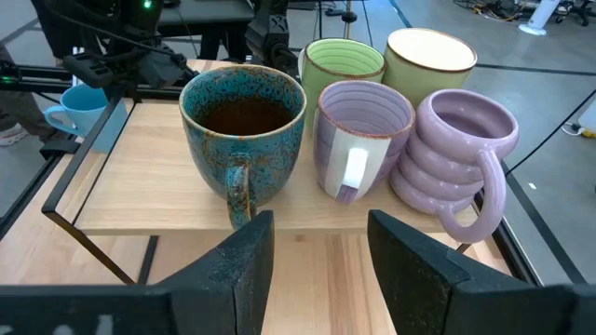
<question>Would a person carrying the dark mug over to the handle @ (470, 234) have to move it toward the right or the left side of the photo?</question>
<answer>right</answer>
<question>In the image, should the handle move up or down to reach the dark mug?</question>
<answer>up</answer>
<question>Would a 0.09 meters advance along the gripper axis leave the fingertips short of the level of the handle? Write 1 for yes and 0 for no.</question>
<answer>1</answer>
